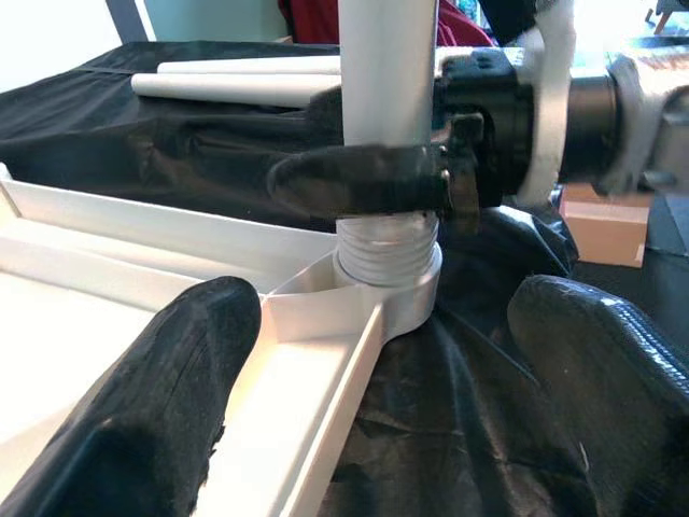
**Question:** What's the depth of pixel <562, 73> in this frame in cm?
**Answer:** 15.5 cm

**Question:** Estimate how far from the lens pixel <90, 364> is. (in cm)
**Answer:** 22.3 cm

**Question:** So how far away from us is pixel <402, 262> in this picture in cm?
**Answer:** 20.1 cm

**Question:** Given pixel <6, 254> and pixel <320, 498>, return the one closer to the camera.
**Answer:** Pixel <320, 498>

**Question:** Report the point-to-point distance between pixel <12, 419> and pixel <6, 254>. (in cm)
**Answer:** 12.3 cm

**Question:** Along the viewing direction, how far away is pixel <12, 419> in cm?
**Answer:** 19.9 cm

